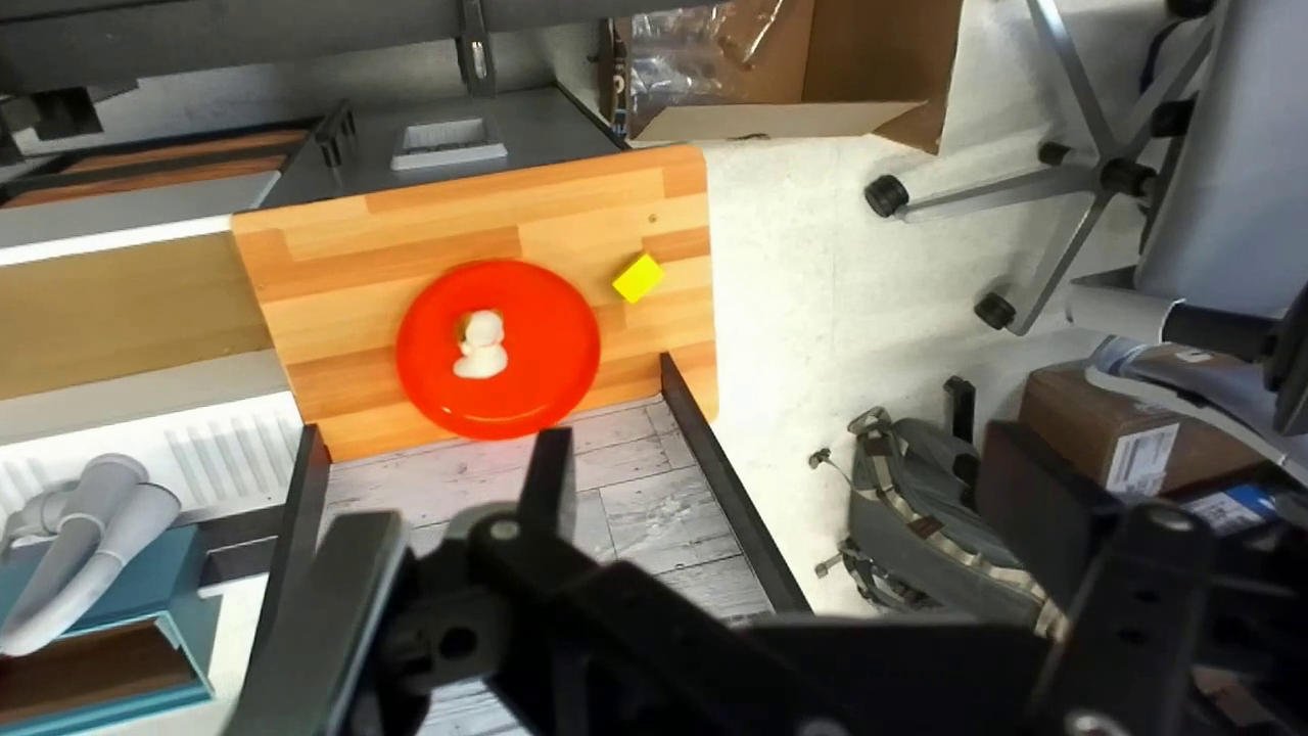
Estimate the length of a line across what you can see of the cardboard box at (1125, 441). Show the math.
Actual size ≈ 39.4 cm
Opposite edges: (1025, 393), (1207, 481)
Size in pixels = sqrt((1207 - 1025)^2 + (481 - 393)^2) = 202 px
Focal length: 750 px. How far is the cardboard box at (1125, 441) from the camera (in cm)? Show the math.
Depth = focal length * actual size / size in pixels = 750 * 39.4 / 202 = 146.3 cm
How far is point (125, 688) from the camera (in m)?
0.613
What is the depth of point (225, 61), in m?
0.456
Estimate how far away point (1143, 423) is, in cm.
138.8
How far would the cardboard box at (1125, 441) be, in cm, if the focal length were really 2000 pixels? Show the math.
Depth = focal length * actual size / size in pixels = 2000 * 39.4 / 202 = 390.1 cm
